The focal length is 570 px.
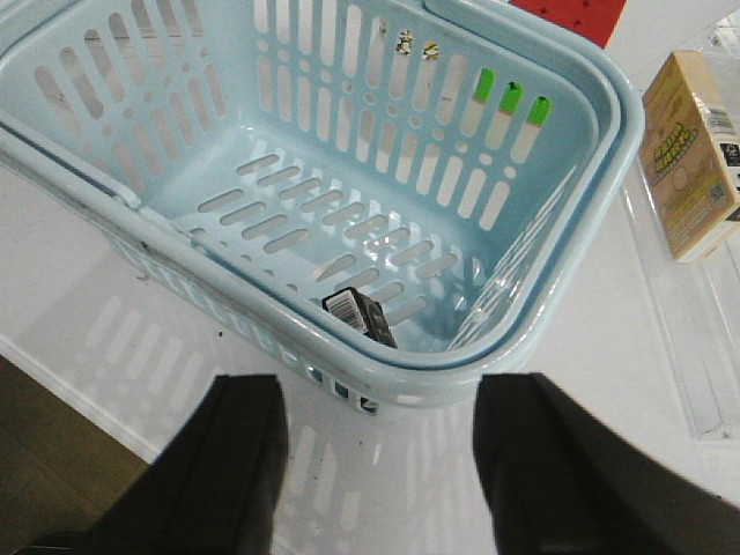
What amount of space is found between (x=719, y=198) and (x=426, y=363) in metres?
0.315

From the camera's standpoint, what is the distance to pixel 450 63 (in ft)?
1.161

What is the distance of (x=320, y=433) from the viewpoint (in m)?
0.385

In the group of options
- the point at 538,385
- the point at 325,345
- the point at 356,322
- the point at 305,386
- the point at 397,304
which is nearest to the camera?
the point at 538,385

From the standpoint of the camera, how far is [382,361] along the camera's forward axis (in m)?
0.217

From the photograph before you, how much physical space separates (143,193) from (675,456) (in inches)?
16.85

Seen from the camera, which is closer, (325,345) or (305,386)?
(325,345)

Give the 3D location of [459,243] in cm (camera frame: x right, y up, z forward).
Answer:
(7.5, 1.7, 45.8)

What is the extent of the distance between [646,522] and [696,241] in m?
0.436

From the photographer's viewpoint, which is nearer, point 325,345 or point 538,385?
point 538,385

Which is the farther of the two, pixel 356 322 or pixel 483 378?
pixel 356 322

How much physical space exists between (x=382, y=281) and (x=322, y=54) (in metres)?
0.171

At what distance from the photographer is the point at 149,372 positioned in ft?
1.303

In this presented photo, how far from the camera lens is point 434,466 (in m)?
0.381

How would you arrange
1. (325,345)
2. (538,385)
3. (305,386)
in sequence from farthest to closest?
(305,386)
(325,345)
(538,385)

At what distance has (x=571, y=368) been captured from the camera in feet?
1.382

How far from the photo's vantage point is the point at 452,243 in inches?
18.07

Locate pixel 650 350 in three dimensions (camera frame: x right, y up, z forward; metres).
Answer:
(0.214, -0.065, 0.432)

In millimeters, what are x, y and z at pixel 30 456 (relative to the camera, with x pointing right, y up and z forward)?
(-630, -360, 1078)

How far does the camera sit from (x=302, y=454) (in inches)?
14.87

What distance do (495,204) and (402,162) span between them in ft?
0.258

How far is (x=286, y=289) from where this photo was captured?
0.230 meters

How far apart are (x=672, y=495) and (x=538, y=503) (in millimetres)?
17
